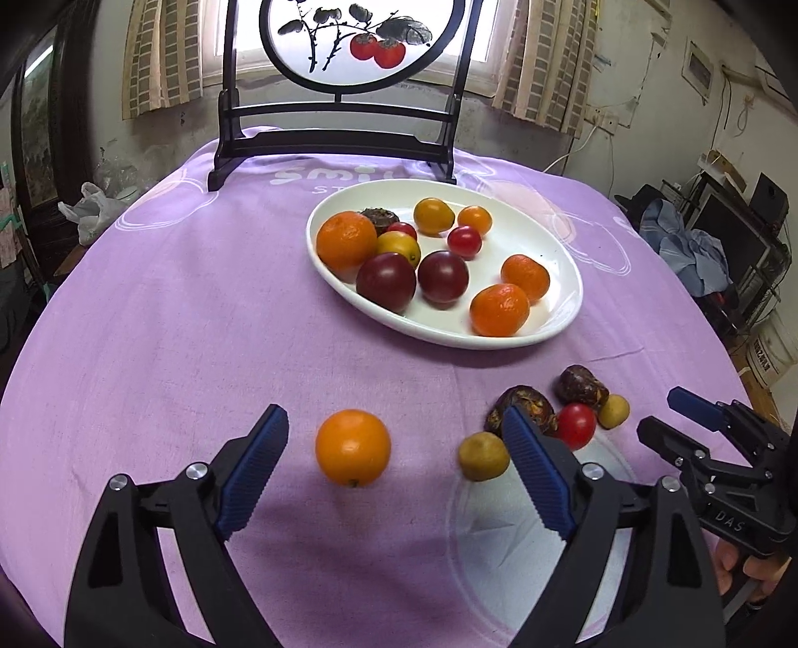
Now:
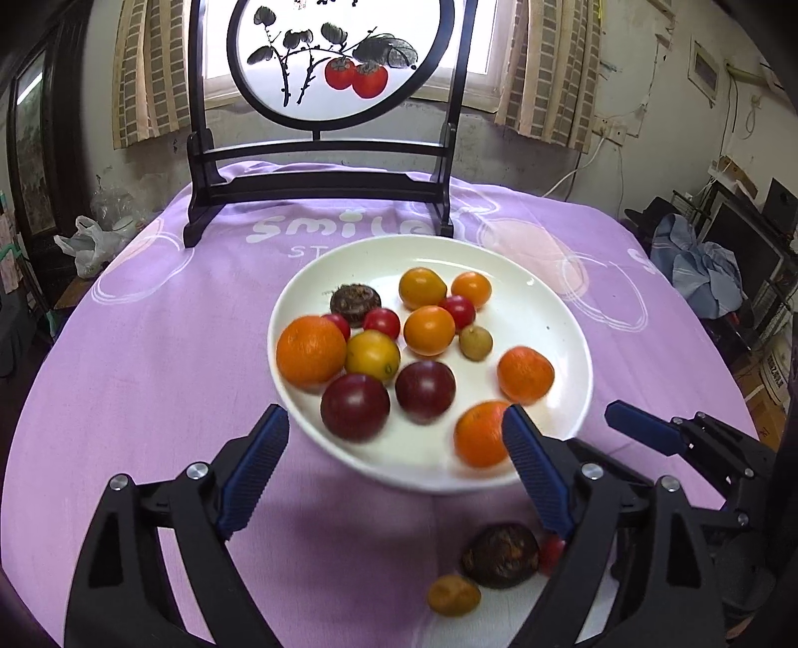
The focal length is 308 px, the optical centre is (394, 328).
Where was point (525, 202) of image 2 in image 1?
[518, 170]
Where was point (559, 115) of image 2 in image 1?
[553, 102]
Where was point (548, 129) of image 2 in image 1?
[542, 113]
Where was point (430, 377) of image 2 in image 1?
[448, 264]
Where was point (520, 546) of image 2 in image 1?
[539, 405]
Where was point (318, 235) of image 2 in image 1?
[337, 180]
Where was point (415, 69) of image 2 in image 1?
[429, 46]
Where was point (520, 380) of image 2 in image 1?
[521, 274]
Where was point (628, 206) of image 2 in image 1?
[617, 192]
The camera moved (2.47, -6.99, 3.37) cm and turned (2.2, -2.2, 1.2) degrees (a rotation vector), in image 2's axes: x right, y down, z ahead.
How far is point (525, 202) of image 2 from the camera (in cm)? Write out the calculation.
Same point in image 1: (518, 170)
Lens distortion: too large to triangulate
Depth ≈ 46.9 cm
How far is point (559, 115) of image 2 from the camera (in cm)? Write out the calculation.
Same point in image 1: (553, 102)
Lens distortion: too large to triangulate
Depth ≈ 63.6 cm
